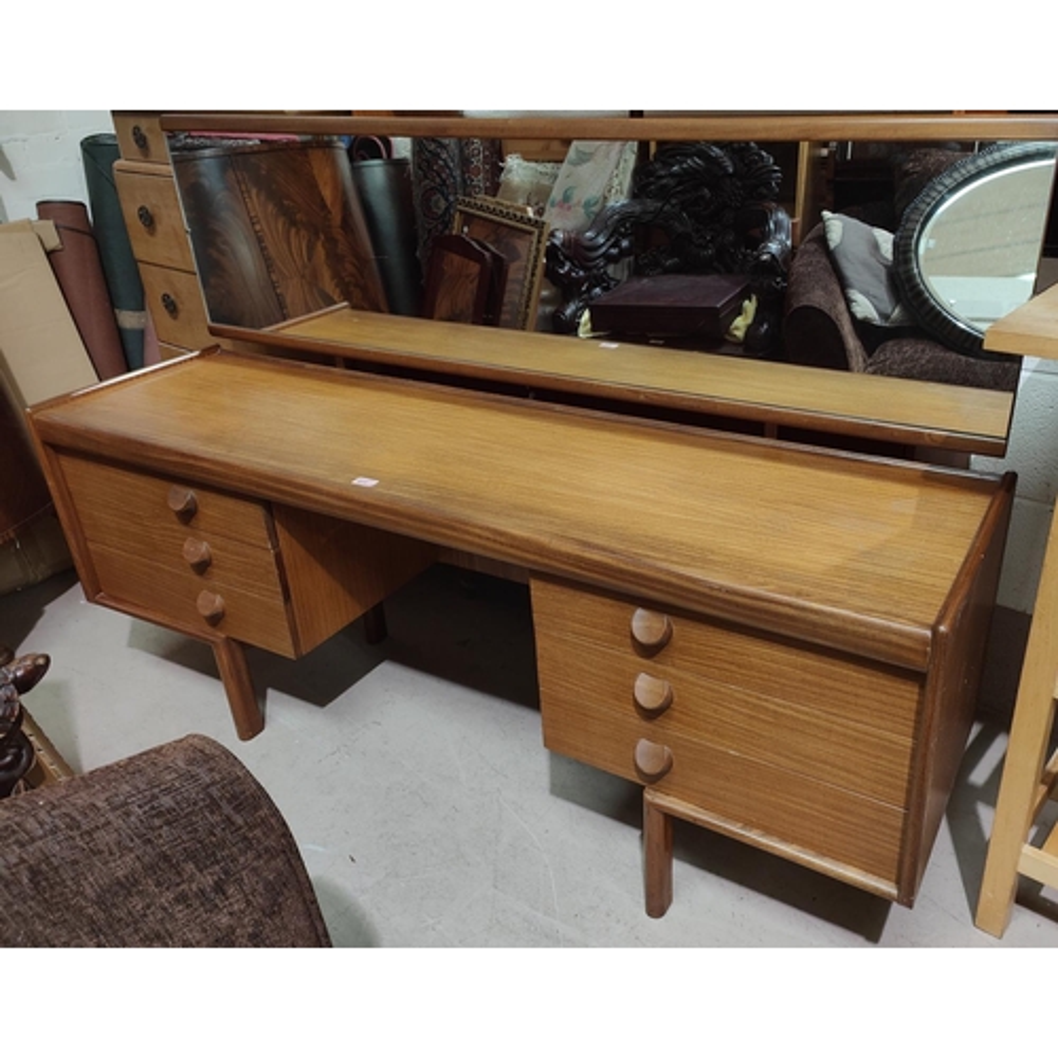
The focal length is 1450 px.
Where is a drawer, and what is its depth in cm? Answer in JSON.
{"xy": [735, 659], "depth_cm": 160.0}
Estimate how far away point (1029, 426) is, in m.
1.982
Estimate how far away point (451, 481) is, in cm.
181.7
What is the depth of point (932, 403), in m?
1.806
